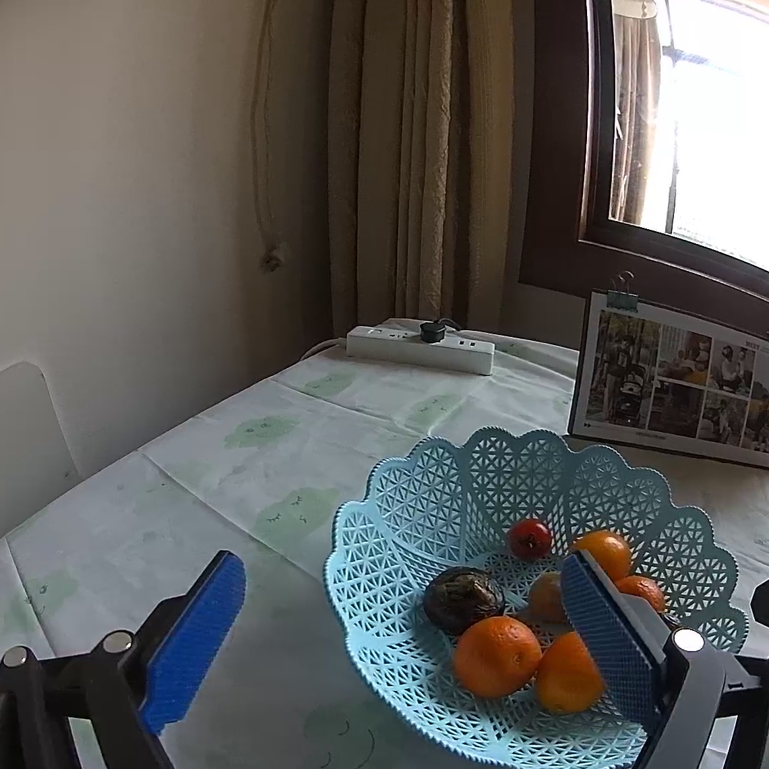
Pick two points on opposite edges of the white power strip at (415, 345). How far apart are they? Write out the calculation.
True span ≈ 18.3 cm
Opposite edges: (347, 336), (493, 357)
Span in pixels = √((493 - 347)² + (357 - 336)²) = 148 px
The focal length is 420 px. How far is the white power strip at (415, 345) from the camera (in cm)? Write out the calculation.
Depth = focal length × true span / span in pixels = 420 × 18.3 / 148 = 51.9 cm
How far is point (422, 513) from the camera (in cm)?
24.3
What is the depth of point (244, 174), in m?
0.588
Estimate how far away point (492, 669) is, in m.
0.152
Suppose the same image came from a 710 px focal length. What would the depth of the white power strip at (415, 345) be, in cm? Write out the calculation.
Depth = focal length × true span / span in pixels = 710 × 18.3 / 148 = 87.8 cm
